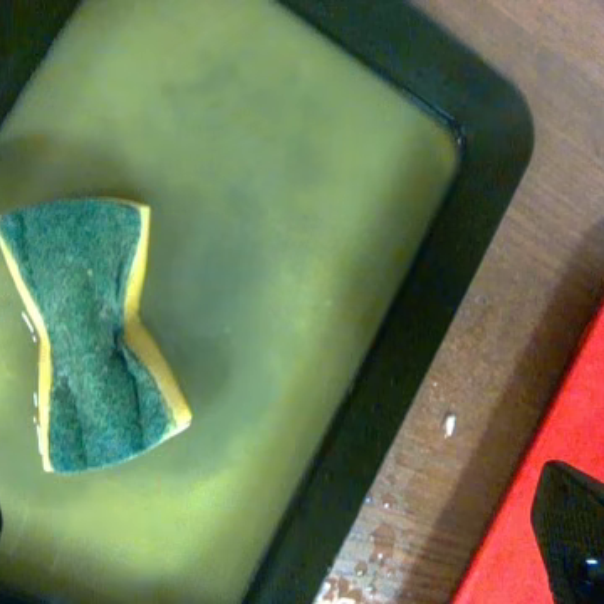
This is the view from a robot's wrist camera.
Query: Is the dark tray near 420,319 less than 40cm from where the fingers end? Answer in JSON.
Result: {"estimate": true}
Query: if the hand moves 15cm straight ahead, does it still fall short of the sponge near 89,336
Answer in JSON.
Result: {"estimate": false}
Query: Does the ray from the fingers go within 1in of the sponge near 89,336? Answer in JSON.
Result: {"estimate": false}
